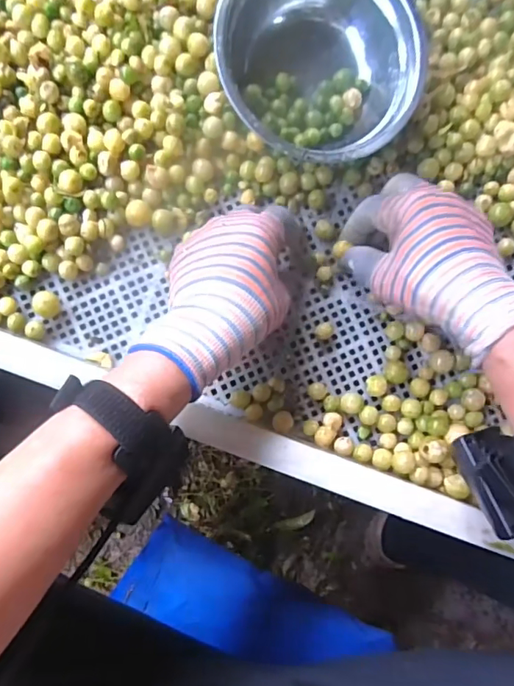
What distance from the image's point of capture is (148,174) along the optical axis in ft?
1.302

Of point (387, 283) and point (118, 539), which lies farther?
point (118, 539)

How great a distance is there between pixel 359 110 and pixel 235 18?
0.378 feet

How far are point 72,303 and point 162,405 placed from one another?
17.0cm

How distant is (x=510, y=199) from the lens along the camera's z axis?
17.29 inches

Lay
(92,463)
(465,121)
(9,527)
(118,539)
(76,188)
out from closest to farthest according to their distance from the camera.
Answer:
(9,527) < (92,463) < (76,188) < (465,121) < (118,539)

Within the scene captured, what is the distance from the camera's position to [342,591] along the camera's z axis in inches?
26.29

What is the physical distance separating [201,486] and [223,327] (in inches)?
15.44

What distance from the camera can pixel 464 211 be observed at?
1.164 ft

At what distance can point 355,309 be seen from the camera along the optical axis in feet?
1.386

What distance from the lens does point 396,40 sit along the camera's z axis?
40.5 centimetres

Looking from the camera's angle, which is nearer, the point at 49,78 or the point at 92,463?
the point at 92,463

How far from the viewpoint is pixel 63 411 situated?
26.1 centimetres

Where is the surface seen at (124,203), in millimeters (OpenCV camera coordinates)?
(-105, -108, 403)

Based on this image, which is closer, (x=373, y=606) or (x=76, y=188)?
(x=76, y=188)

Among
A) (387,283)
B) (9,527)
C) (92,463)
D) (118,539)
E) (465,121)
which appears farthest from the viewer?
(118,539)

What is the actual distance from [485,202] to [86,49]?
1.105 ft

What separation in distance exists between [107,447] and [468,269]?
0.235 meters

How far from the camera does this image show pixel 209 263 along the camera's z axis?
326mm

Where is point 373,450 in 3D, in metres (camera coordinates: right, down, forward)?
(0.089, 0.084, 0.394)

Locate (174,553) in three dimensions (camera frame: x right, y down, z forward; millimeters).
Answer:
(-85, 217, 496)

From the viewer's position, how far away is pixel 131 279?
1.330 feet

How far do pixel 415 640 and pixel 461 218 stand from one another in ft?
1.933
